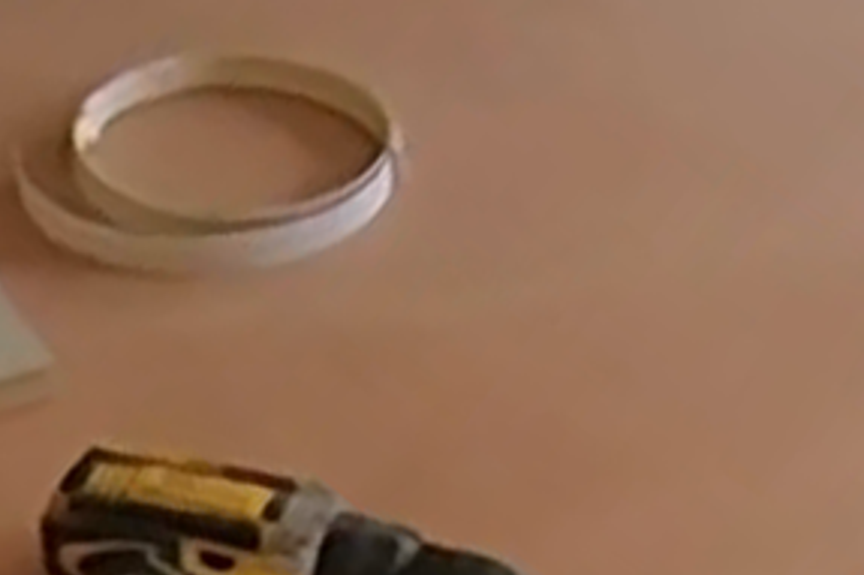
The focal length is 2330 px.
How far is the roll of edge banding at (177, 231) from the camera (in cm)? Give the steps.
Edge pixels: (14, 161), (401, 161)
Physical span ≈ 19.9 cm
Span in pixels = 401 - 14 = 387 px
Depth = focal length * physical span / span in pixels = 2330 * 19.9 / 387 = 119.8 cm
